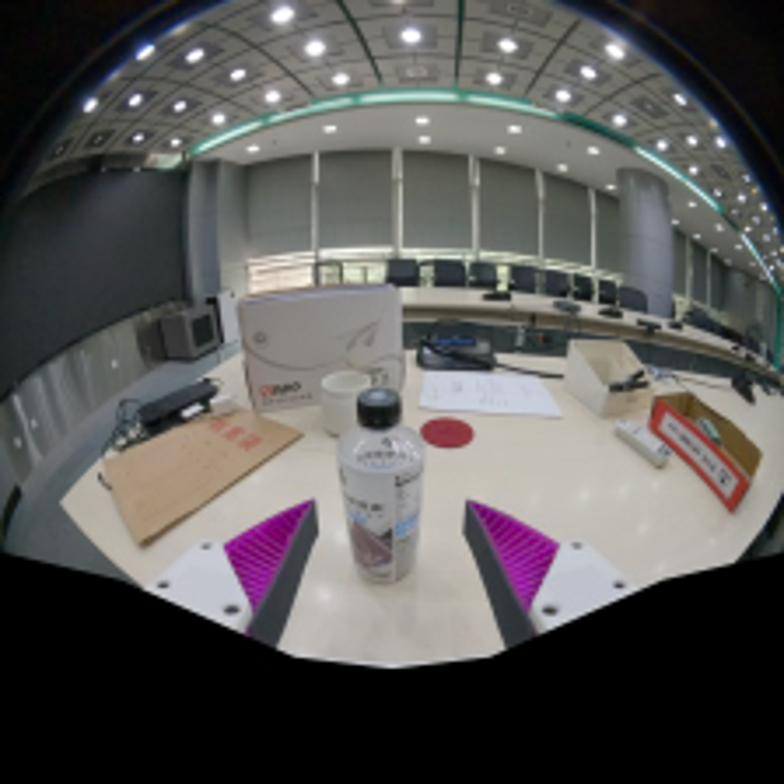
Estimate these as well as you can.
Can I get the width of the bottle? Tell me briefly. I'd put it at 5.3 centimeters.
Camera distance of the white cup? Tell me briefly. I'd say 47.6 centimeters.
Which would the camera see as farther away: the small red disc or the bottle? Tell me briefly. The small red disc.
